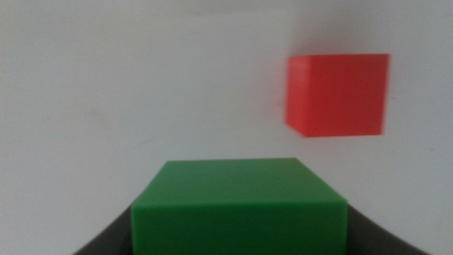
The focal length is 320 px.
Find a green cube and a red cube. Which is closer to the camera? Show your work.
Green cube: pixel (239, 208), depth ≈ 9.3 cm
Red cube: pixel (338, 95), depth ≈ 18.2 cm
Comparison: 9.3 < 18.2
Answer: green cube
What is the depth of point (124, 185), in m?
0.23
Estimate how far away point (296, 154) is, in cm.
23.9
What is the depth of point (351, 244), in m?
0.08
